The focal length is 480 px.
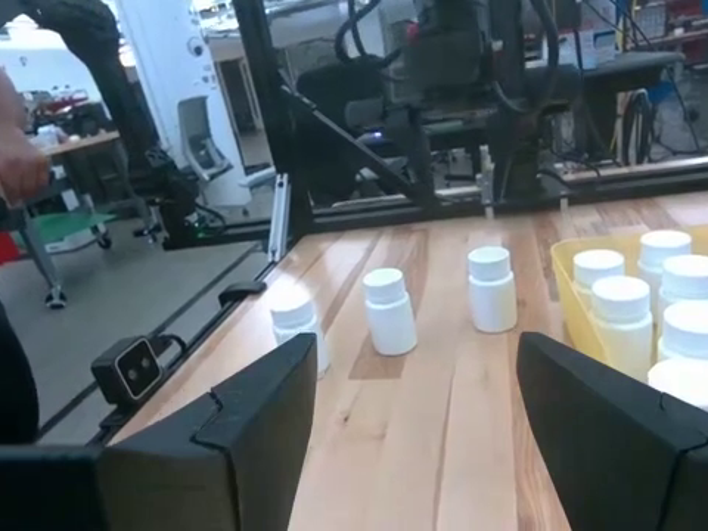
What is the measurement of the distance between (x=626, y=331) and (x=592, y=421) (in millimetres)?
268

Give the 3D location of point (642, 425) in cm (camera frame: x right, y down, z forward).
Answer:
(3.9, 2.2, 6.3)

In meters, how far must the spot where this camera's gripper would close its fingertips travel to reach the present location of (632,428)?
0.050

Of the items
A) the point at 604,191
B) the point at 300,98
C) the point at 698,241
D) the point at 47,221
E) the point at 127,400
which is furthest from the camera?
the point at 47,221

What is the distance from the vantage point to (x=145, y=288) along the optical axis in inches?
114.08

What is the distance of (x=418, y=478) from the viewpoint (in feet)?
0.969

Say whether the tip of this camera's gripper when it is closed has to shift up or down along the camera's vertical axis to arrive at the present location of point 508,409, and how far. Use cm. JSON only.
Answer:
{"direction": "down", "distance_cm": 8.3}

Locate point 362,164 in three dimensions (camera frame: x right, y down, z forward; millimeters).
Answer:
(13, -157, 749)

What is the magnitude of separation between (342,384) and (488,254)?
6.60 inches

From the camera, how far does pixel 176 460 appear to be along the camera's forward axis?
4.7 cm

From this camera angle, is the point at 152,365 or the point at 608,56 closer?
the point at 152,365

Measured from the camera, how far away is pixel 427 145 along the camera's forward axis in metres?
0.401

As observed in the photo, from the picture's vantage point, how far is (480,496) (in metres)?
0.273

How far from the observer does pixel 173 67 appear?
368.9 centimetres

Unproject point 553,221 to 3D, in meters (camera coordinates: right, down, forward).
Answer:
(0.275, -0.060, 0.647)

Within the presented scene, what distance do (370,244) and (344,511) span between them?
0.467 metres

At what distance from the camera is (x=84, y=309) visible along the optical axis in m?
2.784

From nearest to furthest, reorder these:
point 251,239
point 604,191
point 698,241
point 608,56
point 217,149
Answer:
point 698,241
point 604,191
point 251,239
point 608,56
point 217,149

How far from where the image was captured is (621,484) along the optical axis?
67 mm

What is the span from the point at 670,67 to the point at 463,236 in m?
0.816

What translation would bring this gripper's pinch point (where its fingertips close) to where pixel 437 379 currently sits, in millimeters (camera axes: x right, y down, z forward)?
(52, 72, 273)

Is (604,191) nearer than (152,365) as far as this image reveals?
No

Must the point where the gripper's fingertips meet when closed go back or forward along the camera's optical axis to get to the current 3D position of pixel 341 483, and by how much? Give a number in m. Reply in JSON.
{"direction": "forward", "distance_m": 0.196}

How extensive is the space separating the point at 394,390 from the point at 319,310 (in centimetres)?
18.4

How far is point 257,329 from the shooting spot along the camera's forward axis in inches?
21.02

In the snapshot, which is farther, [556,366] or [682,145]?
[682,145]

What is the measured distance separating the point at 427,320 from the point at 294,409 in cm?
39.6
